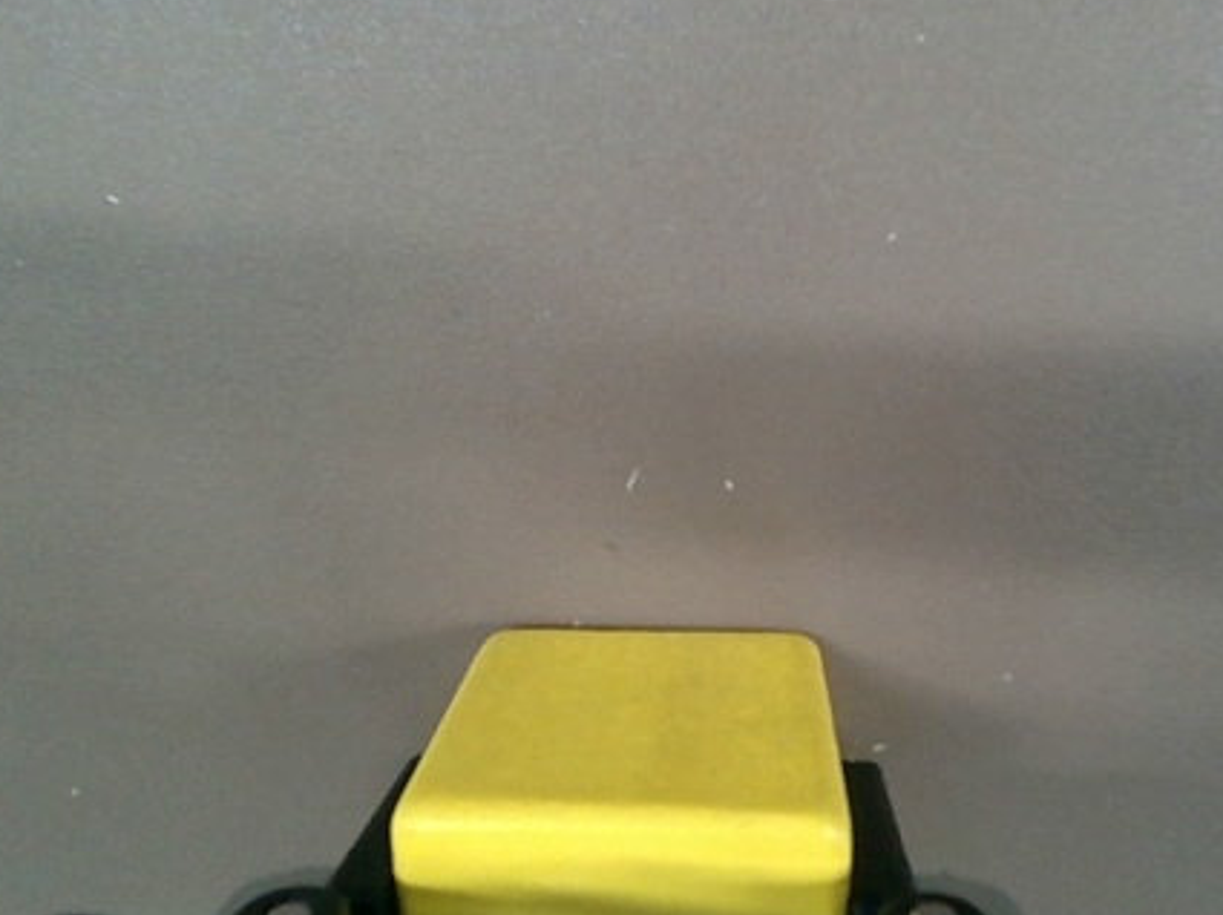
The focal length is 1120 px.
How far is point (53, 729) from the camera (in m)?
0.174
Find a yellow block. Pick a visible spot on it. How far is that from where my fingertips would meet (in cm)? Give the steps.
Where the fingertips would meet: pixel (650, 824), depth ≈ 16.4 cm
Yellow block: pixel (623, 818), depth ≈ 12.2 cm
Forward = object depth - fingertip depth = 12.2 - 16.4 = -4.2 cm
Right of the fingertips ≈ 0.0 cm
Down from the fingertips ≈ -1.6 cm
Distance = √(forward² + right² + down²) = √((-4.2)² + 0.0² + (-1.6)²) = 4.5 cm
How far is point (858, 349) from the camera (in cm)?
15.4
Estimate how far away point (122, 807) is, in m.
0.177
